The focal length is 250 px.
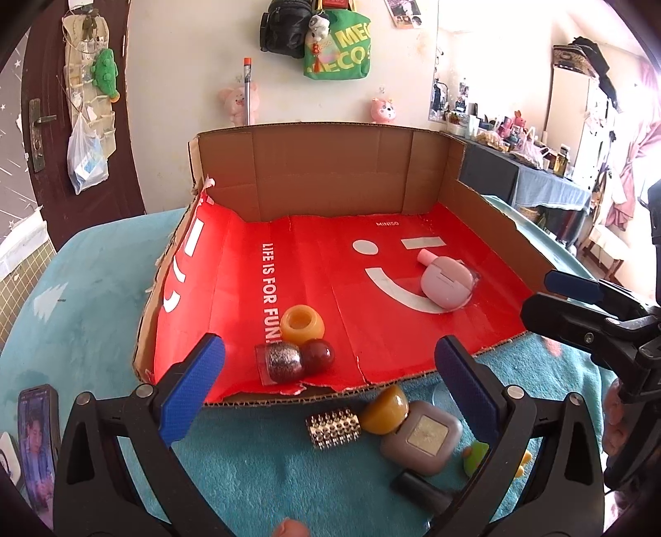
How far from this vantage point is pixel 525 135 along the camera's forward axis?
125.6 cm

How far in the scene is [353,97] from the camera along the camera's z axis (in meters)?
1.159

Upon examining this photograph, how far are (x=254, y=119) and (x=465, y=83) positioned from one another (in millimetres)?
1342

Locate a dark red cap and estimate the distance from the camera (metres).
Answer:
[319,357], 0.169 metres

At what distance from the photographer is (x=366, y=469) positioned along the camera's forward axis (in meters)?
0.124

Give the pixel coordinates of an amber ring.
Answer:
(302,323)

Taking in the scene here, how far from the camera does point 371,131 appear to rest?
29.5cm

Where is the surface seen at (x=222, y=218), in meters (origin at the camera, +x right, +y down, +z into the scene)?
(-0.133, -0.056, 0.297)

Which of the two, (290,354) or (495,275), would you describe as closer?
(290,354)

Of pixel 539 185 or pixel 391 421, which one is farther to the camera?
pixel 539 185

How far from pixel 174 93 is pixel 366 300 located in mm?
1400

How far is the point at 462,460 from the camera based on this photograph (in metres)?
0.121

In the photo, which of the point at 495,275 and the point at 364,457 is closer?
the point at 364,457

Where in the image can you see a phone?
(35, 446)

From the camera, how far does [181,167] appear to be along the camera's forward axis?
1.181 meters

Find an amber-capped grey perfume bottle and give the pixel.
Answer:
(417, 434)

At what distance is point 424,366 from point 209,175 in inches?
12.56

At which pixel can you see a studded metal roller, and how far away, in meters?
(334, 426), 0.131 meters

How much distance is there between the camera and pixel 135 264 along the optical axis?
267 millimetres

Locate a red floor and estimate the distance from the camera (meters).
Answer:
(314, 264), 0.276 meters

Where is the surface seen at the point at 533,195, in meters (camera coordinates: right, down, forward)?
(1.056, -0.352, 0.962)

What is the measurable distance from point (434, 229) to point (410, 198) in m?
0.060

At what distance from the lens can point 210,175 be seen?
28.9cm
